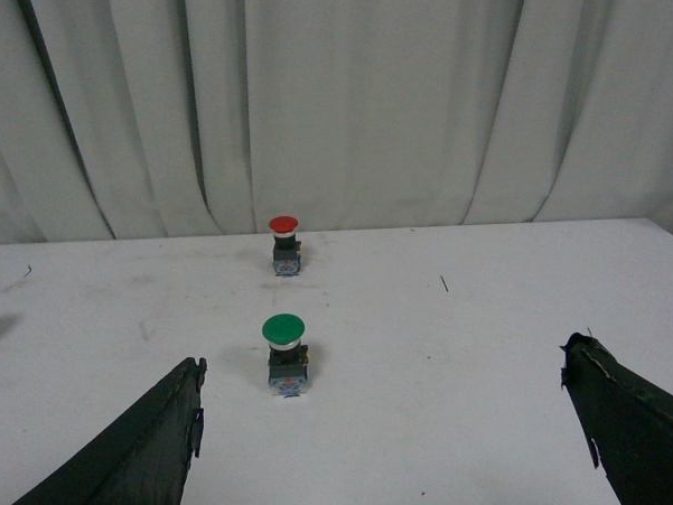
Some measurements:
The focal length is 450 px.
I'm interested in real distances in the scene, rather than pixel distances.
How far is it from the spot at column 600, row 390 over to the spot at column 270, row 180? Approximately 595 millimeters.
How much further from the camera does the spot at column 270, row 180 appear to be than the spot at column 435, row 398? Approximately 227 millimeters.
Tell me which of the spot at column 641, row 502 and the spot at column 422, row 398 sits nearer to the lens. The spot at column 641, row 502.
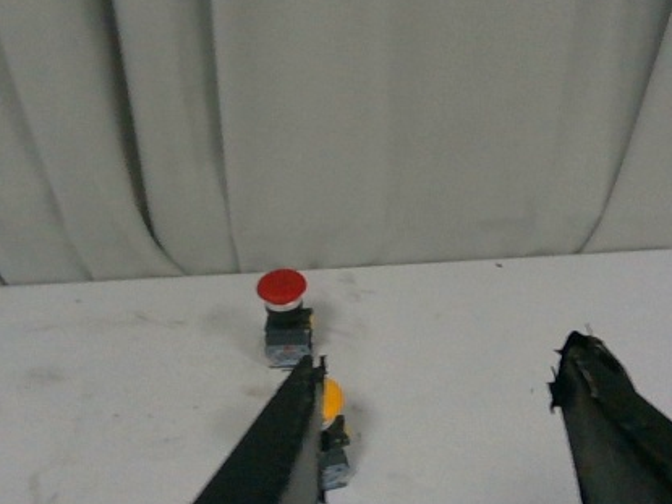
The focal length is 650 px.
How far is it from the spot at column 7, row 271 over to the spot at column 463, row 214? Approximately 426 millimeters.
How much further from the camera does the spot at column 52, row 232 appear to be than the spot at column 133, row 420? Approximately 92 millimeters.
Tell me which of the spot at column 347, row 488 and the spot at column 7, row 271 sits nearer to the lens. The spot at column 347, row 488.
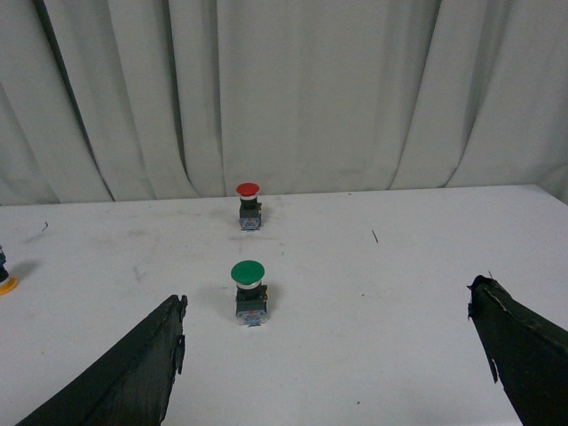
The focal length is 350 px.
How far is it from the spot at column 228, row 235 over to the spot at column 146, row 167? Approximately 212 millimeters.
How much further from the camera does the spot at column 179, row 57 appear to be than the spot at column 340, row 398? Approximately 195 millimeters.
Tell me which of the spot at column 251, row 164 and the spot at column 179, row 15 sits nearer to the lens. The spot at column 179, row 15.
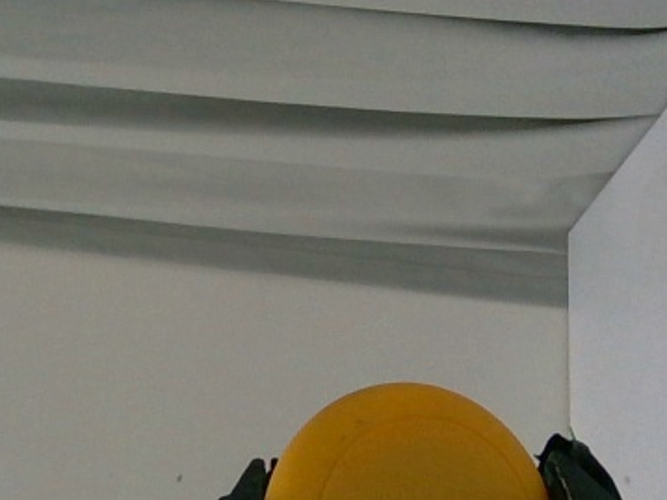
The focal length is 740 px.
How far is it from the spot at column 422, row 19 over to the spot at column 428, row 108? Approximately 104 millimeters.
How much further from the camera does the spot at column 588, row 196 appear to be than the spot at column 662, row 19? Approximately 257 millimeters.
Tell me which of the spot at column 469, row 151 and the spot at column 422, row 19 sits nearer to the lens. The spot at column 422, row 19.
